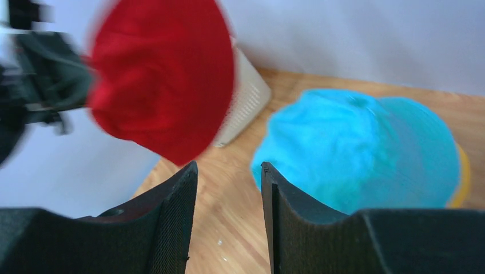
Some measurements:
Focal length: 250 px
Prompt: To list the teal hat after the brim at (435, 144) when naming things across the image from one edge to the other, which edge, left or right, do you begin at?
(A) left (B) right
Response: (B) right

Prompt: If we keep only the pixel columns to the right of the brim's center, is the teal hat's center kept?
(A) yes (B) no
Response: (B) no

